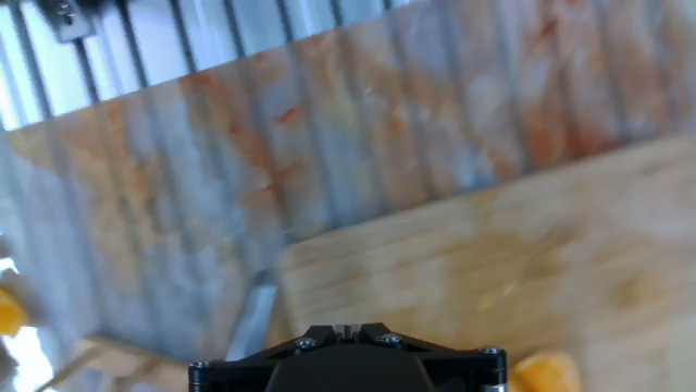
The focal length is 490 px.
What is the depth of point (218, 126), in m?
0.38
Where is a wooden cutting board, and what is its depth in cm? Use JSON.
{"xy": [542, 262], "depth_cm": 38.1}
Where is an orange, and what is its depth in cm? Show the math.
Location: (547, 371)
Endpoints: (516, 371), (578, 371)
Span in the image = 578 − 516 = 62 px
Physical span ≈ 4.6 cm
Depth = focal length × physical span / span in the image = 490 × 4.6 / 62 = 36.4 cm
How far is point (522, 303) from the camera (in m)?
0.38
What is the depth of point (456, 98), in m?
0.38
